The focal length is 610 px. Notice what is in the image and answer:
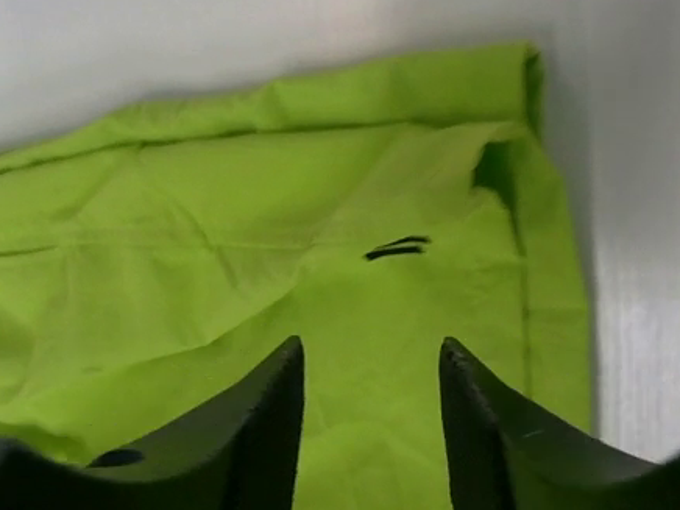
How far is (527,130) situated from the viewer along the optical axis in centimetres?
21.6

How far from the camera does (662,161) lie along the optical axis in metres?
0.21

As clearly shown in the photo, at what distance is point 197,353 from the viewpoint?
13.01 inches

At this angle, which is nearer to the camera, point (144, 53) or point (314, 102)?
point (314, 102)

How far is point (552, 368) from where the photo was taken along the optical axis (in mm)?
233

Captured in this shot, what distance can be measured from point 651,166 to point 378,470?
184mm

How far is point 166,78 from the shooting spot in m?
0.33

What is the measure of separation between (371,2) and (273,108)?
0.203 feet

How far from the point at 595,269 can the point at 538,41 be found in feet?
0.29

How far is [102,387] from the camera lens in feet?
1.20

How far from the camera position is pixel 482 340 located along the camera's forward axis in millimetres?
243

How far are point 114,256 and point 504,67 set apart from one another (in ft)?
0.77

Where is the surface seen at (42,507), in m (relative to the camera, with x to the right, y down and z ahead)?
(-0.020, 0.017, 0.040)

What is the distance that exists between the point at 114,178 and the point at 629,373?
0.889ft

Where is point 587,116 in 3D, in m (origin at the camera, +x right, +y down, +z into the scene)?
(0.092, -0.052, 0.217)

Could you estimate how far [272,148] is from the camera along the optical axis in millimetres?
271

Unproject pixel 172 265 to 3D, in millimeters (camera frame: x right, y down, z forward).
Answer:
(-88, 5, 320)

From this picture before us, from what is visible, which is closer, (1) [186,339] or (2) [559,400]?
(2) [559,400]

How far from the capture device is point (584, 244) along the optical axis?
8.94 inches

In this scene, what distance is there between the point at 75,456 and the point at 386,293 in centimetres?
25.6
